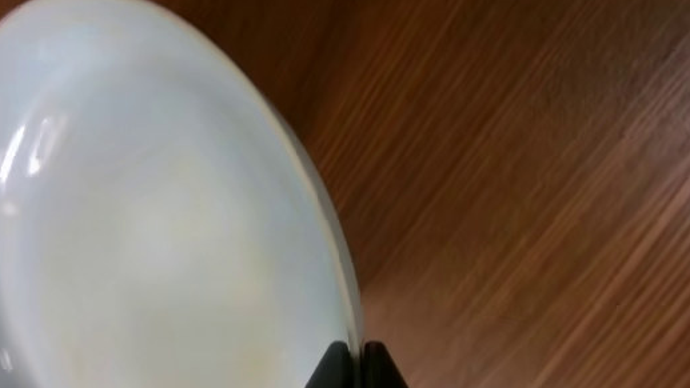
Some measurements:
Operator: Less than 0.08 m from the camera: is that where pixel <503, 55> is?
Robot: no
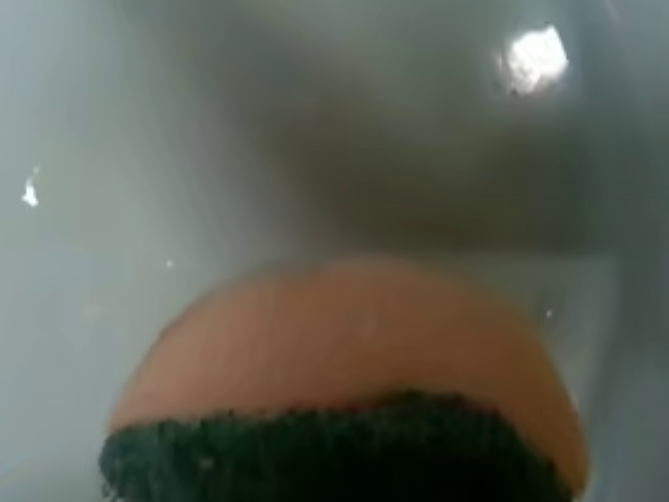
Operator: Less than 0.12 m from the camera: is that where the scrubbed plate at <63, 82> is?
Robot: yes
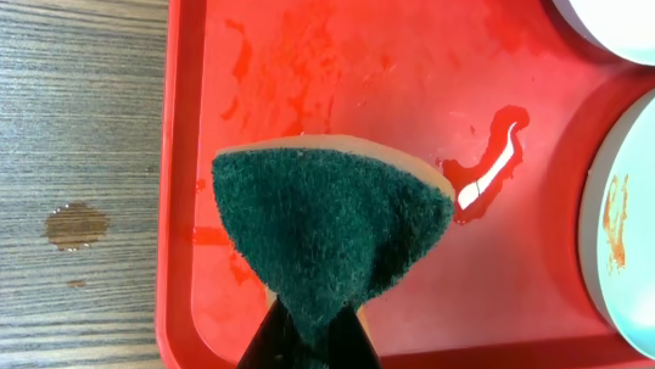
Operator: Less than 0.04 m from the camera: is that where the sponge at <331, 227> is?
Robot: no
